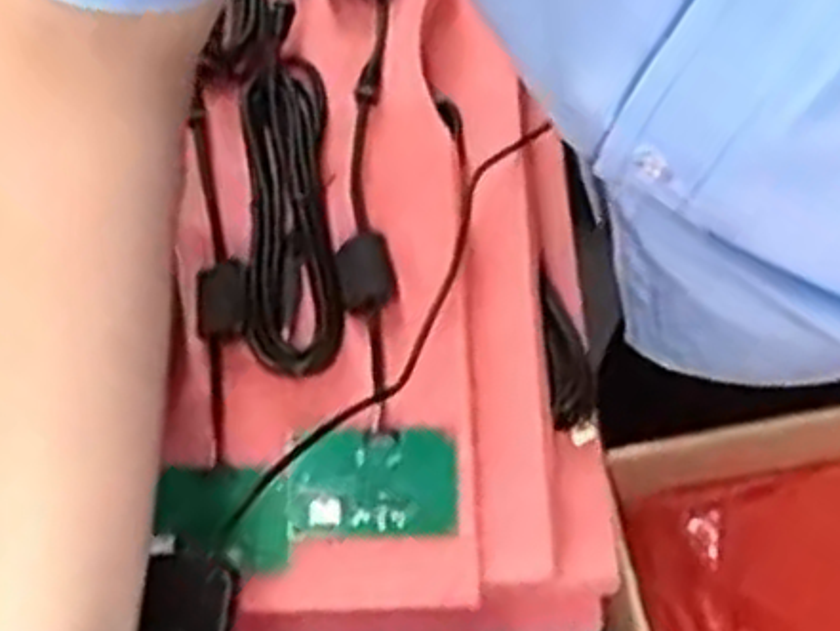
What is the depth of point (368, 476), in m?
0.523
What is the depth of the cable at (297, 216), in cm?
55.7
